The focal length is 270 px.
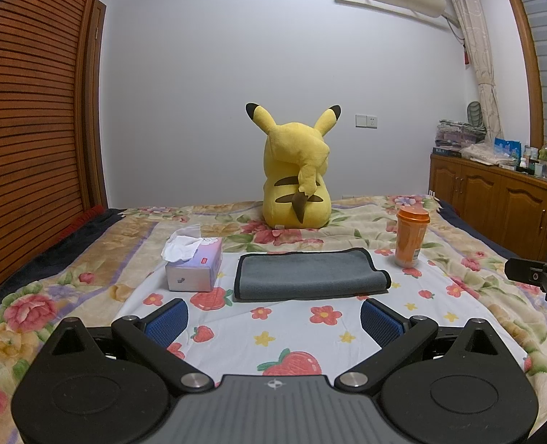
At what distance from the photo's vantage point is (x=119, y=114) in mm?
1639

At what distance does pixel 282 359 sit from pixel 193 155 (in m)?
1.697

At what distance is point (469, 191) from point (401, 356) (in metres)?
1.882

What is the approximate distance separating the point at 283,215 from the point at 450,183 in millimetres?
1520

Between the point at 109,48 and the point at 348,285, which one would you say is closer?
the point at 348,285

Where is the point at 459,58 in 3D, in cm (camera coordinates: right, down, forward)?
(160.0, -146.6, 158.3)

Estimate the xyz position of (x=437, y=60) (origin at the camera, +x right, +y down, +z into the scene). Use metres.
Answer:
(1.338, -1.368, 1.615)

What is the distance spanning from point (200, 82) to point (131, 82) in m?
0.534

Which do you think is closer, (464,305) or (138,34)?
(464,305)

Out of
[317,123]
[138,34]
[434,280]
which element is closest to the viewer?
[434,280]

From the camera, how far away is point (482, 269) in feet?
1.897

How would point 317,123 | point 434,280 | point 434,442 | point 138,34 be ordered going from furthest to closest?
point 138,34 > point 317,123 > point 434,280 > point 434,442

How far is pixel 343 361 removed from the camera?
32.2 cm

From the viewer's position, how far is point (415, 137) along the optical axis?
182.5 cm

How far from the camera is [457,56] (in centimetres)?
158.0

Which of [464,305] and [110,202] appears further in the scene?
[110,202]

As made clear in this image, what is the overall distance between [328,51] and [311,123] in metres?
0.577

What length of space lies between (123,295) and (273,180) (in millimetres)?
601

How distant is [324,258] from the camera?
0.615m

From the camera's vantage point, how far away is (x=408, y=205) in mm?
1129

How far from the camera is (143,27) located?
1.437m

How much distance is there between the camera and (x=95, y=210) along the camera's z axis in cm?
85.4

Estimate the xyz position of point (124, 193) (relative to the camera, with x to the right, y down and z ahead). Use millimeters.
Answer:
(-1139, -235, 1823)
